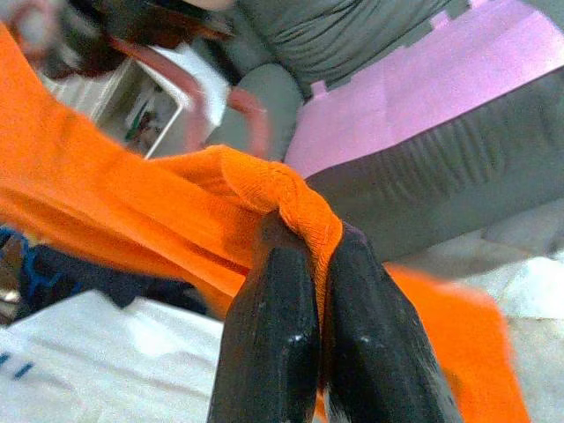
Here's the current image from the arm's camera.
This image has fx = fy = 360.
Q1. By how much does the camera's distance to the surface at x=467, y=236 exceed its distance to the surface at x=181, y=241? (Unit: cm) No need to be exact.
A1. Depth difference is 85 centimetres.

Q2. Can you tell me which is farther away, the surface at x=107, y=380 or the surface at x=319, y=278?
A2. The more distant is the surface at x=107, y=380.

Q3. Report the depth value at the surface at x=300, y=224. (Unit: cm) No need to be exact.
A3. Looks like 8 centimetres.

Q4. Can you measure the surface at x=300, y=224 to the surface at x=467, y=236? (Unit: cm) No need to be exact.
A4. That's roughly 103 centimetres.

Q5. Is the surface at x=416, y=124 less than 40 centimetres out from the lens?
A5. no

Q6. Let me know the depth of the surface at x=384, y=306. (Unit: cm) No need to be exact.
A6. Estimated at 6 centimetres.

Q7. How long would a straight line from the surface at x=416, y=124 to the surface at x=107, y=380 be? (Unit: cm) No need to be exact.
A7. Close to 78 centimetres.

